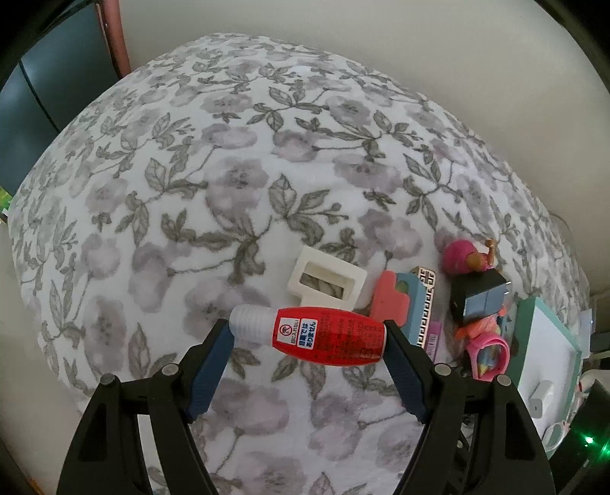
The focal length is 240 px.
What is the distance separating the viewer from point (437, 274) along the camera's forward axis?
7.96 inches

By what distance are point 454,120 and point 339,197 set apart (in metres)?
0.324

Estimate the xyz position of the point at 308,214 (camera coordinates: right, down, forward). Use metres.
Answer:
(0.004, -0.042, 0.205)

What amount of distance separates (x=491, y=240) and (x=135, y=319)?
0.341 metres

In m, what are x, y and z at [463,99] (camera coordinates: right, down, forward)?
(0.304, -0.308, 0.287)

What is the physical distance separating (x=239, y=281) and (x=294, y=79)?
315 mm

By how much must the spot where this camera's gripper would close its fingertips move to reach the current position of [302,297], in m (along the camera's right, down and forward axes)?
(-0.001, -0.010, 0.032)

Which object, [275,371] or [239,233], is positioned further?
[239,233]

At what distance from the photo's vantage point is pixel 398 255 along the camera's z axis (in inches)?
8.01

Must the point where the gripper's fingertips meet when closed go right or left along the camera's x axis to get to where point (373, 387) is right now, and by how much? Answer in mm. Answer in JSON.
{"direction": "right", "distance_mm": 56}

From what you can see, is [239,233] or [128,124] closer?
[239,233]

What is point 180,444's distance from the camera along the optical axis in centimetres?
4.1

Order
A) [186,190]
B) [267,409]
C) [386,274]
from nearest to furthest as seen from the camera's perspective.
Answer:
[267,409] < [386,274] < [186,190]

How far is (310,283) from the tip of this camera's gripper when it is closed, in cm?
6.0

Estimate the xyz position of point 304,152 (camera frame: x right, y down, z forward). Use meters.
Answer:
(0.000, -0.116, 0.229)

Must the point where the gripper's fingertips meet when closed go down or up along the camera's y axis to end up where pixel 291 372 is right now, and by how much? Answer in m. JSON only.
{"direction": "down", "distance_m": 0.049}

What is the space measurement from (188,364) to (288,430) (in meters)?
0.120

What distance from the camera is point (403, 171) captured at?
0.237 m

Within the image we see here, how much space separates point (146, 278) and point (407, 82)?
52.7 centimetres

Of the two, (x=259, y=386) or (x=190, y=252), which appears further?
(x=190, y=252)

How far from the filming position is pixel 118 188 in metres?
0.195

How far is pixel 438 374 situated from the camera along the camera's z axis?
6.7 cm

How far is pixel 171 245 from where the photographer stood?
0.183 m

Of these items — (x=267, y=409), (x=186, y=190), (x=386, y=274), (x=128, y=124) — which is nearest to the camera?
(x=267, y=409)

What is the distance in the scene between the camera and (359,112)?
267 mm

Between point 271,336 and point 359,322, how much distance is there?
4.1cm

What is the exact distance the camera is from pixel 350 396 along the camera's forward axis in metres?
0.162
